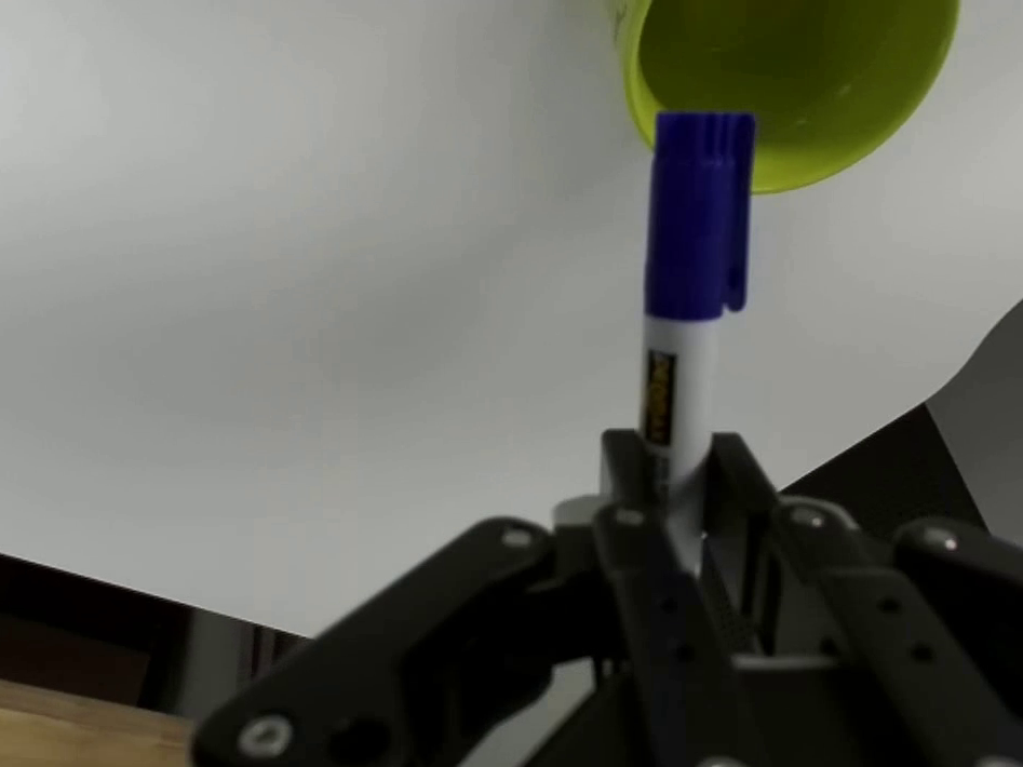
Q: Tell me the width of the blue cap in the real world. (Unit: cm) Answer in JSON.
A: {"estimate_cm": 1.9}
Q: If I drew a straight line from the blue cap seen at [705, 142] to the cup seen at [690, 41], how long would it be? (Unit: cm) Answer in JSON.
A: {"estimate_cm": 18.5}
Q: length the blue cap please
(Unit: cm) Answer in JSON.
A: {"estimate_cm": 3.7}
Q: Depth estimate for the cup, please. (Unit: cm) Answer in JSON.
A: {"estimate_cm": 29.9}
